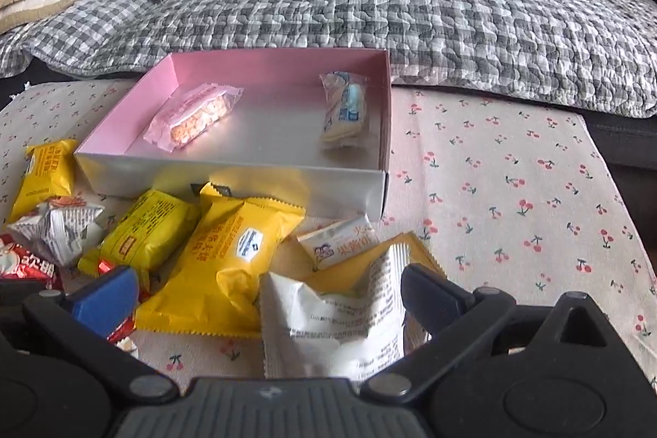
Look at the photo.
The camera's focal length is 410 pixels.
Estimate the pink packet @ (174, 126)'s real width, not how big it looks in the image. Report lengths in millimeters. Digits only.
40

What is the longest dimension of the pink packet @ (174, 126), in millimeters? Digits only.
97

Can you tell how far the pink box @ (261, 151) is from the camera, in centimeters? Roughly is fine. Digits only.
37

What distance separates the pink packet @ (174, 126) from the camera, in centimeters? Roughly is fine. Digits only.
37

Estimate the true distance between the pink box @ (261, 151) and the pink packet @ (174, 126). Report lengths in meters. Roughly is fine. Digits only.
0.08

